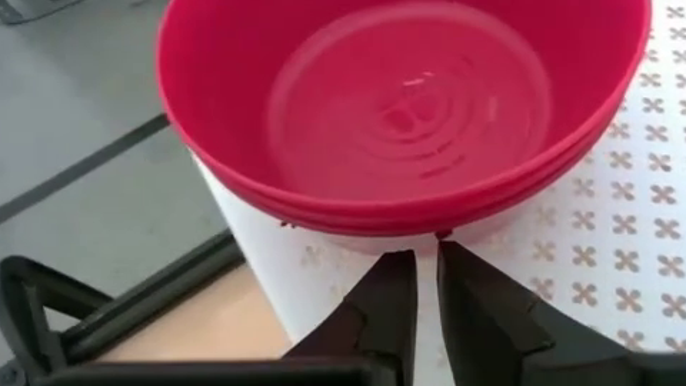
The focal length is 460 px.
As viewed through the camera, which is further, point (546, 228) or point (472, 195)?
point (546, 228)

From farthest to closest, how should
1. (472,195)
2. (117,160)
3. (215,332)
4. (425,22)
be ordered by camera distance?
(117,160)
(215,332)
(425,22)
(472,195)

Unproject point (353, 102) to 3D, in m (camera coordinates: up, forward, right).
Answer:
(0.028, 0.142, 0.004)

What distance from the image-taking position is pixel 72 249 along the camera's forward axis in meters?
1.469

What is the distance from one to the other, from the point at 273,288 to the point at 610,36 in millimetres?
120

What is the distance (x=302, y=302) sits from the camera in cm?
14.5

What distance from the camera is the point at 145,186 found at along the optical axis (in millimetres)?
1524

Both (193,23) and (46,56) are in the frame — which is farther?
(46,56)

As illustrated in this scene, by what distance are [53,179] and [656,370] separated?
1.884 metres

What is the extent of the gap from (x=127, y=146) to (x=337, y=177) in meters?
1.668

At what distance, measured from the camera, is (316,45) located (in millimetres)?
153

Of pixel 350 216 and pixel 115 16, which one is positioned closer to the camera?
pixel 350 216

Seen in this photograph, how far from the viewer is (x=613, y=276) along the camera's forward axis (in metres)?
0.125

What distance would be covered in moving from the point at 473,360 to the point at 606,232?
0.255 feet

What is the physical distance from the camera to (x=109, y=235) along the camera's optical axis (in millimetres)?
1464

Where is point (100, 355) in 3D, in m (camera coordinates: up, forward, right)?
(-0.108, 0.323, -0.161)

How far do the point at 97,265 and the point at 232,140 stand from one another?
1483 mm

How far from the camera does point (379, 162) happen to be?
0.131m

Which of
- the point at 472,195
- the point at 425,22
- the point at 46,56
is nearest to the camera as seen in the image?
the point at 472,195

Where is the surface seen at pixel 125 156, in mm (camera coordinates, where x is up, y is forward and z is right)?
(125, 1606, -731)

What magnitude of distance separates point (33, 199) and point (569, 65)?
6.040 feet

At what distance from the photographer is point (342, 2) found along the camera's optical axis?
0.494 ft

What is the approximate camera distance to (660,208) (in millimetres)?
129
